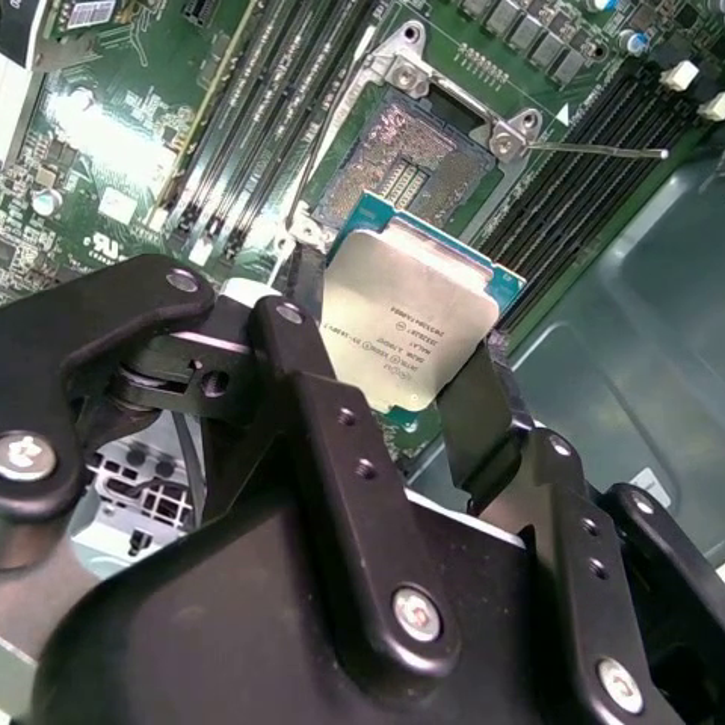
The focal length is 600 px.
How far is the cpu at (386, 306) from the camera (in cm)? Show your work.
Real size ≈ 4.1 cm
Edge pixels: (325, 271), (469, 354)
Apparent size = √((469 − 325)² + (354 − 271)²) = 166 px
Distance from the camera = focal length × real size / apparent size = 600 × 4.1 / 166 = 14.8 cm
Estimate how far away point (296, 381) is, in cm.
9.0
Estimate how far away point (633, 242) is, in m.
0.25
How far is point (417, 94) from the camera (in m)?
0.22
